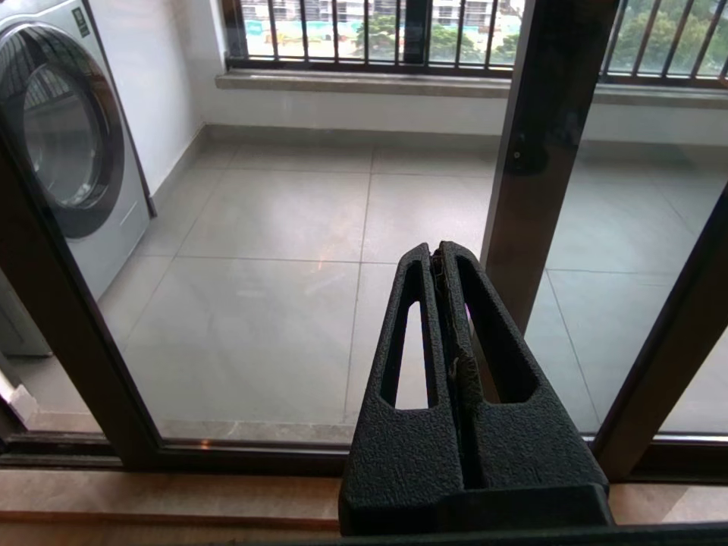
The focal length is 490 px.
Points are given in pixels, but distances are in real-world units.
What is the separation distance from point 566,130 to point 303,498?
837mm

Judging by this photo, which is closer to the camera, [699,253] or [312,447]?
[699,253]

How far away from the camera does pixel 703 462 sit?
1.03 metres

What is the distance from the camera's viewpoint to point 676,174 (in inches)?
22.40

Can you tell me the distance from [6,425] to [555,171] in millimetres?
1212

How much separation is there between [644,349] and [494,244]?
0.36m

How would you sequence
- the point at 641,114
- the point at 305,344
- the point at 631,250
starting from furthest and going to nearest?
the point at 305,344 → the point at 631,250 → the point at 641,114

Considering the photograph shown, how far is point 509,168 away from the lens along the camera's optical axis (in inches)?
22.79

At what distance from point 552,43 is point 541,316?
0.41 m

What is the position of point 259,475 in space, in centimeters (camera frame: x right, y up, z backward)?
(-21.8, -41.9, -103.2)

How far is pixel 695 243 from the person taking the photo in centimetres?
64.4

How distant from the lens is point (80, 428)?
1139 millimetres

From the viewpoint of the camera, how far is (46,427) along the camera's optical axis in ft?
3.75

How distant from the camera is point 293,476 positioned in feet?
3.42

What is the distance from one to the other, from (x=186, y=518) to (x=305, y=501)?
22.4 cm

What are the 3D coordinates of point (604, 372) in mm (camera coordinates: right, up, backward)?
(425, -177, -848)

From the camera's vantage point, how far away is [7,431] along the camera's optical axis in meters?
1.10

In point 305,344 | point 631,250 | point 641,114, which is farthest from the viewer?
point 305,344

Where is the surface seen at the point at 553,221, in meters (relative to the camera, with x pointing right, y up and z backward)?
(0.246, 0.067, -0.630)

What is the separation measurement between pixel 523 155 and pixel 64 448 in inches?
43.30

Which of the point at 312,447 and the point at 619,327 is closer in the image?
the point at 619,327

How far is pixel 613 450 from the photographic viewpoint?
993 mm

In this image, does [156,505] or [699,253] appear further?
[156,505]
